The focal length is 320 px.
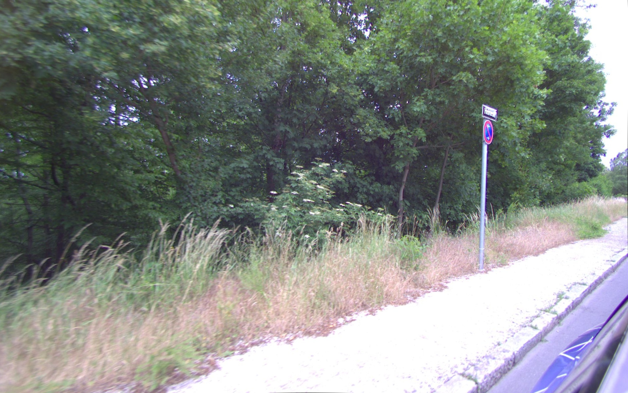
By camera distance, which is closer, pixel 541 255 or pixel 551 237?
pixel 541 255

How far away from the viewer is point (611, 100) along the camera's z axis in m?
22.9

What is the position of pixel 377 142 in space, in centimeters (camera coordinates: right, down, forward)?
(260, -187, 1250)

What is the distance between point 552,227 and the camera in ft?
32.4

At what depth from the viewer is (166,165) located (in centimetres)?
811

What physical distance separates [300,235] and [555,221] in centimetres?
1025

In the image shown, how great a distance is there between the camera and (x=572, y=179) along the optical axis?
33.5m

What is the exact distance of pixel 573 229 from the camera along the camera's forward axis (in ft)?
37.0

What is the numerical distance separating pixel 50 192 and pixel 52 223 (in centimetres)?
56

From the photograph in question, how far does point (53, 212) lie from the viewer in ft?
19.0

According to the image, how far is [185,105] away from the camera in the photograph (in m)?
4.76

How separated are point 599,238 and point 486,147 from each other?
5.01 meters

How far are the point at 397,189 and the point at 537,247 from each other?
4735 mm

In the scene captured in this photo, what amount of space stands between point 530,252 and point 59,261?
43.4 feet

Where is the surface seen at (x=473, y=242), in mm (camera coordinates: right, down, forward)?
(3531, 1024, 7004)

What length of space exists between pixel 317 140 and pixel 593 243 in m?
8.31

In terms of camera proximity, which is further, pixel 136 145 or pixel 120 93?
pixel 136 145

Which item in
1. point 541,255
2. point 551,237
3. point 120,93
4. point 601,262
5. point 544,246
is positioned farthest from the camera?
point 551,237

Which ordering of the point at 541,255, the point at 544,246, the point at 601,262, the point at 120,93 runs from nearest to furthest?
the point at 120,93, the point at 601,262, the point at 541,255, the point at 544,246

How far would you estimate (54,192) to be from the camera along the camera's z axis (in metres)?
5.98

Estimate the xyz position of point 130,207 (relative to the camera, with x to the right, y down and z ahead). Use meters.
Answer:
(-3.77, 0.29, 6.84)

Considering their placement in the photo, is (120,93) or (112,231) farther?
(112,231)

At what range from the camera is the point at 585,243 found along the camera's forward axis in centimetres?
920
